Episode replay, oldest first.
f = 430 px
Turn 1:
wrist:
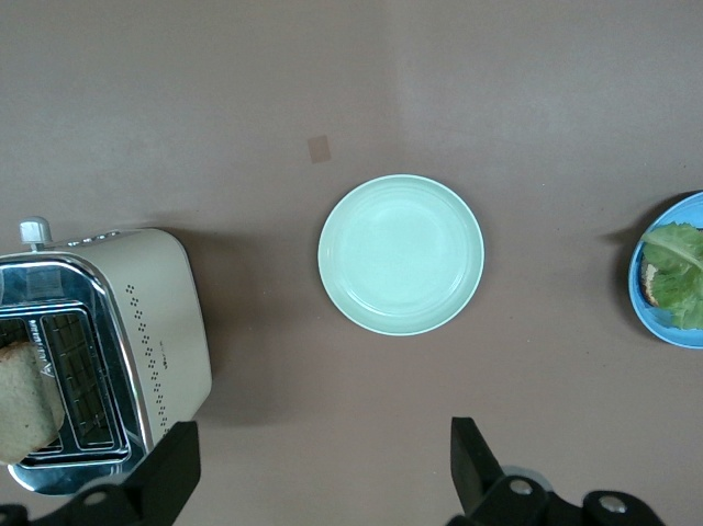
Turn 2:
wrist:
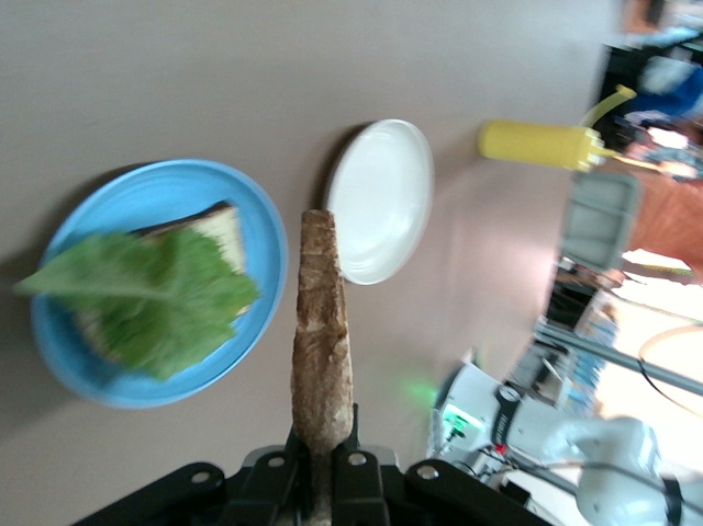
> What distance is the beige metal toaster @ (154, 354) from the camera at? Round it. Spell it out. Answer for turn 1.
Forty-three centimetres
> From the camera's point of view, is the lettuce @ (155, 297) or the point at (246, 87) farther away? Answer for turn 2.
The point at (246, 87)
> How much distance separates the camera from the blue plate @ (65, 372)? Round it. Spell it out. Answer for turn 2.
Twenty-nine centimetres
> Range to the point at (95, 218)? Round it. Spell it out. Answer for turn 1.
Fifty-four centimetres
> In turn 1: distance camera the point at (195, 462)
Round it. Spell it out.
Fifteen centimetres
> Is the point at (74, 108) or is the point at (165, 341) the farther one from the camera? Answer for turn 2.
The point at (165, 341)
